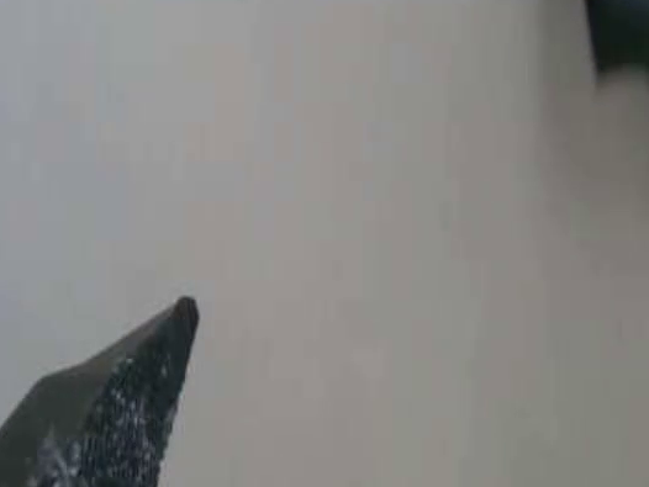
What's the depth to the point at <295, 425> (mm)? Number only. 497
Depth reading at the point at <317, 117> (mm)? Number only. 406
Length of the straight line joining the point at <278, 261> and the point at <317, 117> (mm)? Number only. 88
I'm wondering how far the point at <508, 63> is from the point at <295, 425>. (Unit: mm) Number only. 271
Say the depth of the point at <543, 80>. (Unit: mm) Number only. 389
Figure out whether the point at <161, 81> or the point at <599, 65> is nearer the camera. point at <599, 65>
depth of the point at <508, 63>
(Unit: mm) Number only. 386
Are the camera and the point at <278, 261> separated by more than 1100 millimeters? No.
